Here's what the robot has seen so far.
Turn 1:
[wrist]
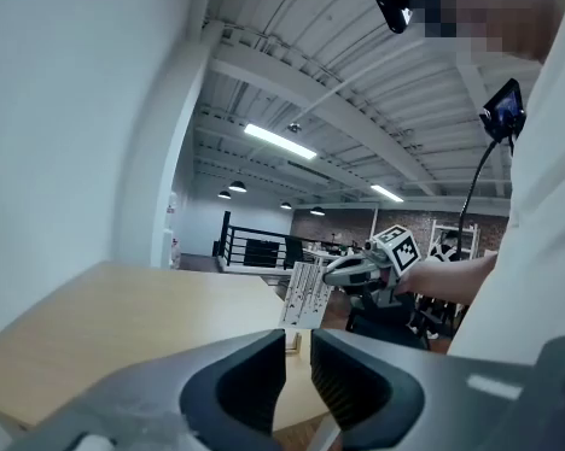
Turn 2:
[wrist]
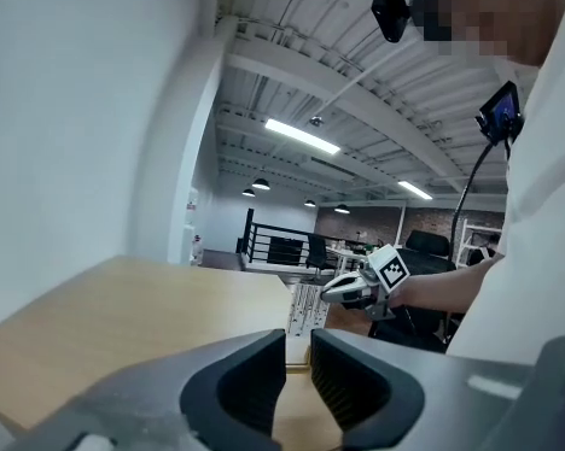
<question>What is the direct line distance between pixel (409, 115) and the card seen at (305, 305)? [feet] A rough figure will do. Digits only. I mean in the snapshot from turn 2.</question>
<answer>10</answer>
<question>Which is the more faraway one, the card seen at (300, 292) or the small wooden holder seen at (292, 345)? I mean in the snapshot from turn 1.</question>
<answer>small wooden holder</answer>
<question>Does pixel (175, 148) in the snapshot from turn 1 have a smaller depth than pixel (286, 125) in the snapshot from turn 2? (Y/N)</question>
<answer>Y.</answer>
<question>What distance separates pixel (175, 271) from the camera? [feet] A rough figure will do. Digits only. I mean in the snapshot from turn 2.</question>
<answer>3</answer>
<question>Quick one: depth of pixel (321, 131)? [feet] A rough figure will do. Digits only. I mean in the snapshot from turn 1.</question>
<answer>10</answer>
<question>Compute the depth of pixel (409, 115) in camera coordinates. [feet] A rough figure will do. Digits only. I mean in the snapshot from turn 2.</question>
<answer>7</answer>
